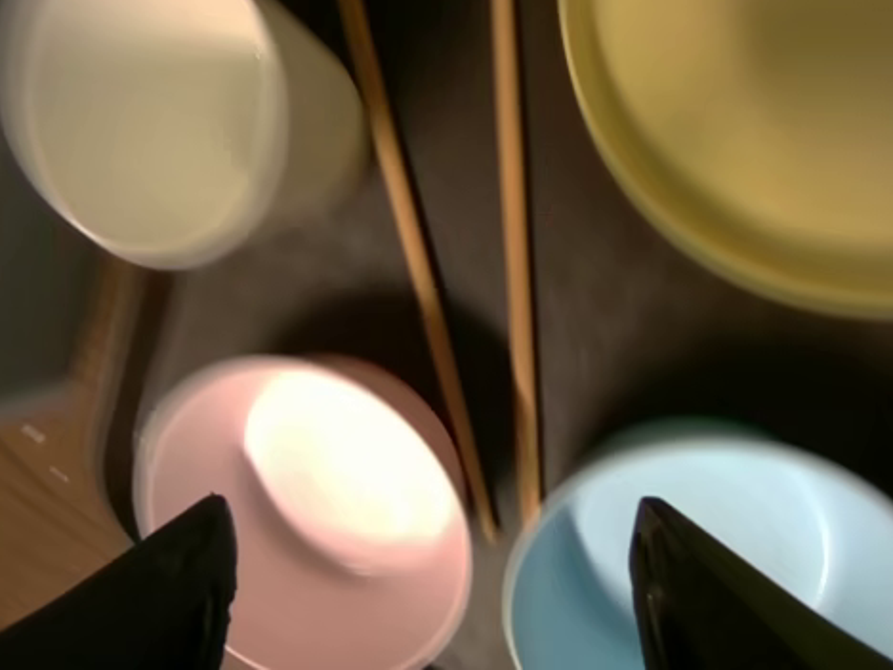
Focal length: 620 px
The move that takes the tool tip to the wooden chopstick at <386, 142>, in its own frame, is 15 millimetres to the left, 39 millimetres up and 149 millimetres forward.
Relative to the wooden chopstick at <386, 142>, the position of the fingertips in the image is lower.
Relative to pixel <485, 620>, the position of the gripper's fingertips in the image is higher.
